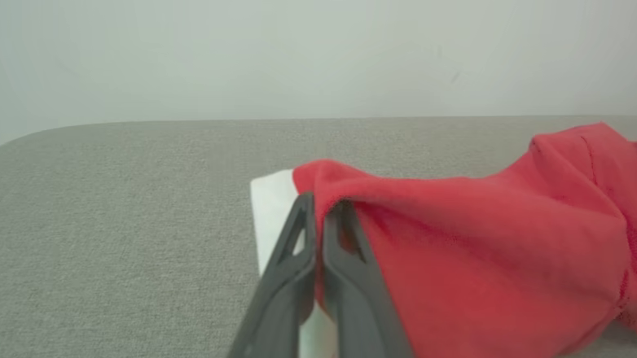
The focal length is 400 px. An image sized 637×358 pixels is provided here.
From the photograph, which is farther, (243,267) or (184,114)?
(184,114)

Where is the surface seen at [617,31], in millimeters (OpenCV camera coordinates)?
(472, -234, 618)

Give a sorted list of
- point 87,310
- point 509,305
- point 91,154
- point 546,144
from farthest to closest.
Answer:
1. point 91,154
2. point 87,310
3. point 546,144
4. point 509,305

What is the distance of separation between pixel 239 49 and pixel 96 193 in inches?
13.12

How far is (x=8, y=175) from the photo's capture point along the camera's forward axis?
1.203ft

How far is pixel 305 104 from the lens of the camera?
2.097 ft

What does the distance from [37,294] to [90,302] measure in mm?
37

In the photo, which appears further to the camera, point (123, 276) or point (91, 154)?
point (91, 154)

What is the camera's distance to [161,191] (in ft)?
1.09

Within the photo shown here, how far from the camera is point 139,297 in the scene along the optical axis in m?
0.24

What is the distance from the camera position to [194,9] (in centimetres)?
55.5

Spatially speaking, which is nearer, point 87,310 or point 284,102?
point 87,310

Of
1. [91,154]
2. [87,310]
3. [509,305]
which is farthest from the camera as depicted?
[91,154]

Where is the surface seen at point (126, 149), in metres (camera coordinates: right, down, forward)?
(-0.198, -0.031, 0.404)

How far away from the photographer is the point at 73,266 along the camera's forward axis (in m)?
0.26

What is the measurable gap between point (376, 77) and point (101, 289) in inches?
19.69

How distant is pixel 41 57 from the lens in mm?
568

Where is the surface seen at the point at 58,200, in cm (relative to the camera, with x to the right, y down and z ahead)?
(-22.0, 1.8, 32.5)

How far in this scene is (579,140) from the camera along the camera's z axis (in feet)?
0.70

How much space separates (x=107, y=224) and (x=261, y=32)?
384mm

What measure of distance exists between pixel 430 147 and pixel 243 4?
34.3cm

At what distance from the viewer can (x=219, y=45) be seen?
582 millimetres

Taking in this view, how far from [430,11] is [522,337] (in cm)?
54.4
